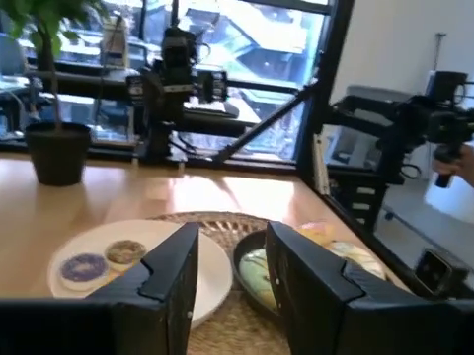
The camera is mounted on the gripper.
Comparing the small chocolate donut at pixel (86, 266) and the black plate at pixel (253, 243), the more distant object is the black plate.
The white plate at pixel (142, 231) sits 16 in from the camera.
